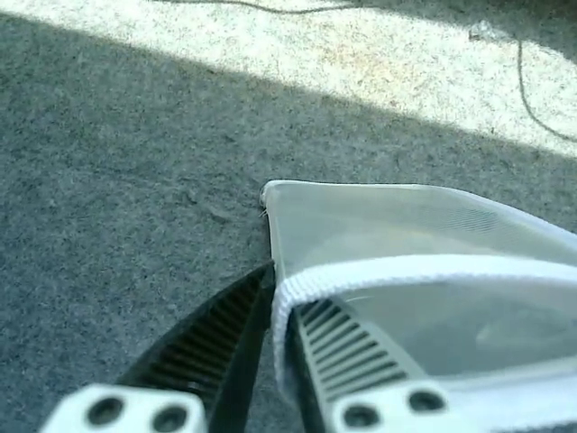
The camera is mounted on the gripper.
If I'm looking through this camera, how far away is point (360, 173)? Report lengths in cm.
30.6 cm.
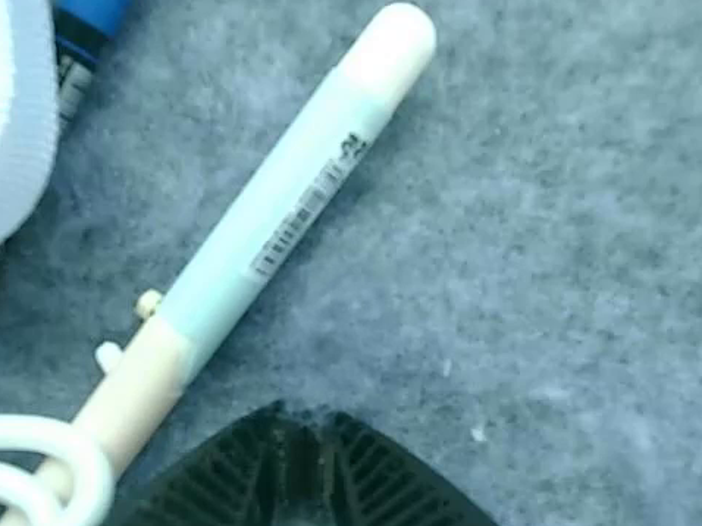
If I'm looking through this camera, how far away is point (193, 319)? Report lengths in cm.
10.8 cm.
